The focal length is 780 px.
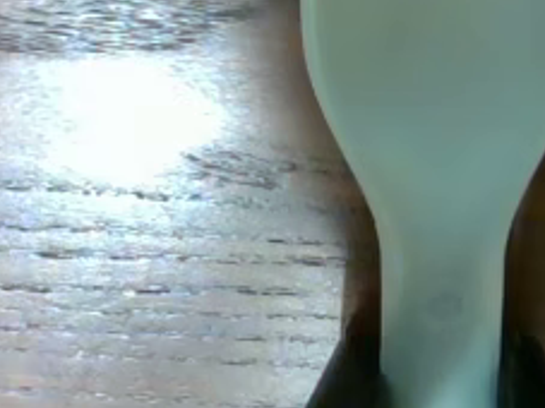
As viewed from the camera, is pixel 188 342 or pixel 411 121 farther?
pixel 188 342

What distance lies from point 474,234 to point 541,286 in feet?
0.049

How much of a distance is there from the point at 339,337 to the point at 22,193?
39 millimetres

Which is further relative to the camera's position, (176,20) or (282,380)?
(282,380)

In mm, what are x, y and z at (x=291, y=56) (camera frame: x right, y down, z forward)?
(2, -15, 77)

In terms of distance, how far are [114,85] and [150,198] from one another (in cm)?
1.4

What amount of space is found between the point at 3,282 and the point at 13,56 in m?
0.030

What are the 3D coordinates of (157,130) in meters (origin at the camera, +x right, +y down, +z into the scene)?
(-0.011, -0.008, 0.084)

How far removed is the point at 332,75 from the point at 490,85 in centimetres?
1.5

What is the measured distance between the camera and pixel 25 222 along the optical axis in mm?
94

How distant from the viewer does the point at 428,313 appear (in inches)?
3.31

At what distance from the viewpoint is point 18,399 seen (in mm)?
112

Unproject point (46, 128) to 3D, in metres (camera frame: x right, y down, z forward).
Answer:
(-0.023, -0.008, 0.086)

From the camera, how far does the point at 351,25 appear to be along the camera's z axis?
0.071 meters

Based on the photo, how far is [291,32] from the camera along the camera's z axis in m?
0.075

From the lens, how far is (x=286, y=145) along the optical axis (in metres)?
0.083

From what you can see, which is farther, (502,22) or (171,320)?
(171,320)

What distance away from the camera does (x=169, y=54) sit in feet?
0.259

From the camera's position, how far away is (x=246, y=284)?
9.5 centimetres

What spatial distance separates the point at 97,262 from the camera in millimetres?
96
